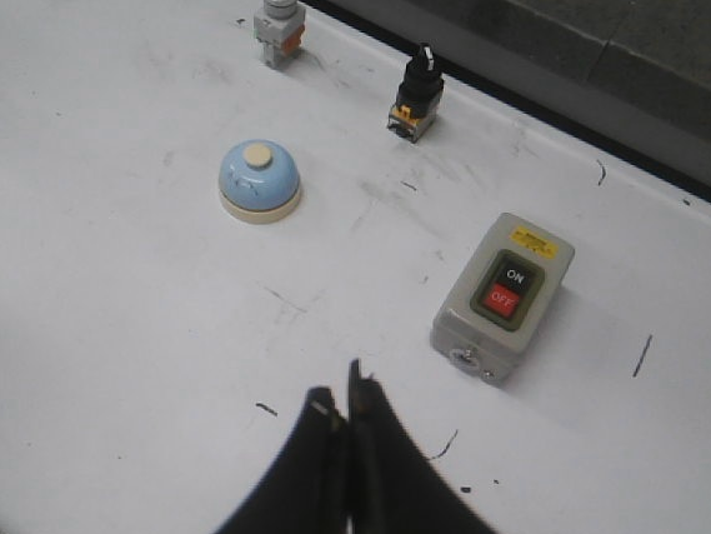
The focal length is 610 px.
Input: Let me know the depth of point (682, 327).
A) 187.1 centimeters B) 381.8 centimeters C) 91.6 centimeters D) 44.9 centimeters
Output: D) 44.9 centimeters
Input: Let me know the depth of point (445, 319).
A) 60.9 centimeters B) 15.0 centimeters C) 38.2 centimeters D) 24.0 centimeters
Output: C) 38.2 centimeters
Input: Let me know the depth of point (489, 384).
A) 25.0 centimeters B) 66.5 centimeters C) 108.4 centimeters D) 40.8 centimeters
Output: D) 40.8 centimeters
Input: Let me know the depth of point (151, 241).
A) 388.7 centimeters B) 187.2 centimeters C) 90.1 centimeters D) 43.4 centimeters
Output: D) 43.4 centimeters
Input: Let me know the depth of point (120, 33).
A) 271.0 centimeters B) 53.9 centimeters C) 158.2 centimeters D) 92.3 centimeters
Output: B) 53.9 centimeters
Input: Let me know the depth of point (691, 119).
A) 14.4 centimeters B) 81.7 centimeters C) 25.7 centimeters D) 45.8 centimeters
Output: D) 45.8 centimeters
